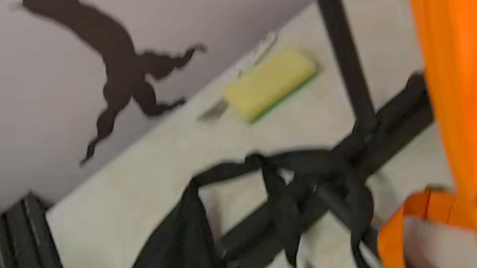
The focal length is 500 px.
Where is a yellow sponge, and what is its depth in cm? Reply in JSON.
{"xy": [285, 71], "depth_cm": 66.4}
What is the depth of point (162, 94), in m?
0.787
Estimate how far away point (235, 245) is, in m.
0.473
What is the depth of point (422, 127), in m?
0.526
